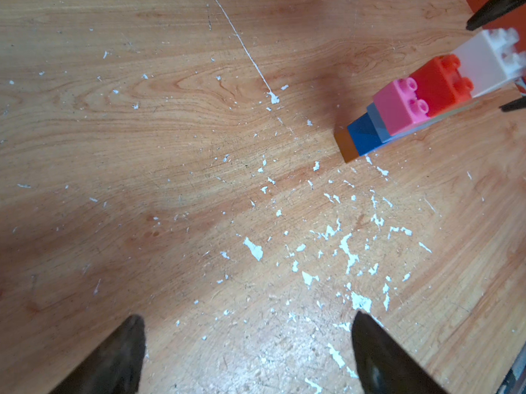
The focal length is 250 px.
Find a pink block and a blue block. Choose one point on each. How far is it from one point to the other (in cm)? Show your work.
Pink block: pixel (403, 111), depth ≈ 18.0 cm
Blue block: pixel (365, 138), depth ≈ 23.7 cm
Gap in the image plane ≈ 0.8 cm
Depth gap = 23.7 - 18.0 = 5.7 cm
Distance = √(gap in the image plane² + depth gap²) = √(0.8² + 5.7²) = 5.8 cm
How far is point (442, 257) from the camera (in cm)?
28.3
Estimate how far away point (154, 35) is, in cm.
22.5
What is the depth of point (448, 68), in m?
0.169
